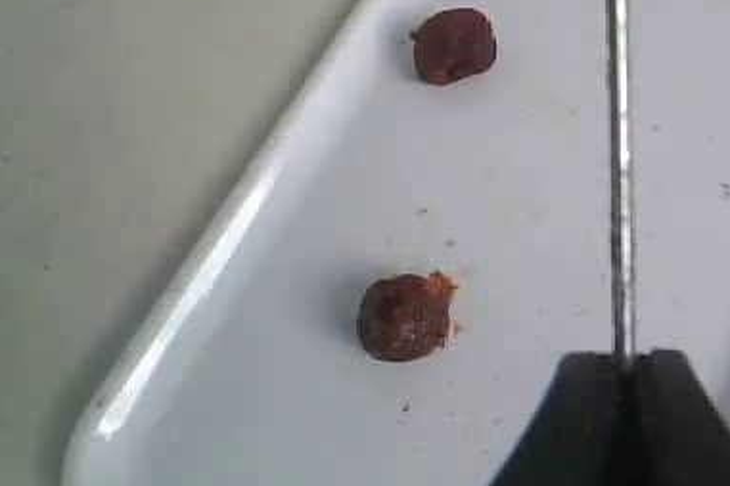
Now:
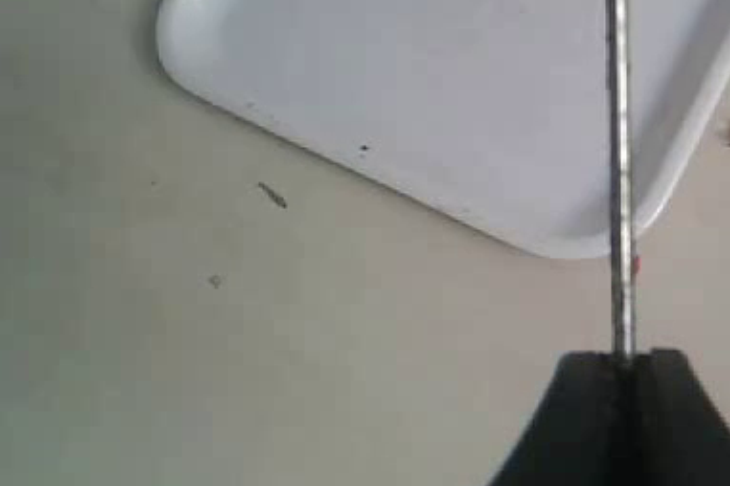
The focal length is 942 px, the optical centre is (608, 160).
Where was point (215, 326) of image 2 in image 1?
out of view
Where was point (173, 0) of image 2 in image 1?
[84, 432]
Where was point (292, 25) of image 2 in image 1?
[219, 462]
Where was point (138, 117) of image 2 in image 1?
out of view
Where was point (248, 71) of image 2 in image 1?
out of view
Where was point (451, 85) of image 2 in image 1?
out of view
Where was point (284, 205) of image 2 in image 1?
out of view
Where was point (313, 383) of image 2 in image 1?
out of view
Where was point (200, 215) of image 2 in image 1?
out of view
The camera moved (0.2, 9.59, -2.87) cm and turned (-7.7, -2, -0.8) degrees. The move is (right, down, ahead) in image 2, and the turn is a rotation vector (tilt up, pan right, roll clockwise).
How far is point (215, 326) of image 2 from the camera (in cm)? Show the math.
Same point in image 1: out of view, so can't triangulate
Depth by eye: about 29.8 cm
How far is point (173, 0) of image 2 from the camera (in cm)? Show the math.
Same point in image 1: (84, 432)
Lens distortion: small
Without the rotation = (84, 432) rotated by (7.7, 2, 0.8) degrees = (137, 289)
Parallax in y = 289 - 0 = 289 px
Pixels from centre = 289 - 160 = 129 px
Depth = (focal length * move down - pixels from centre * move ahead) / parallax = (942 * 9.59 - 129 * (-2.87)) / 289 = (9033.78 - (-370.23)) / 289 = 9404.01 / 289 = 32.5 cm
